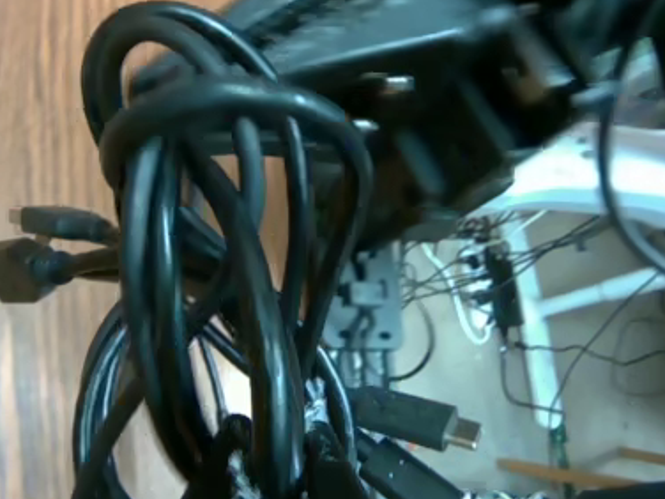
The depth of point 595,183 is 36.3cm.
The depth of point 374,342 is 41.7cm.
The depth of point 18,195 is 35.3cm.
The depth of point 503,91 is 14.8cm.
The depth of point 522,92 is 14.4cm.
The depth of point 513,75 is 14.3cm.
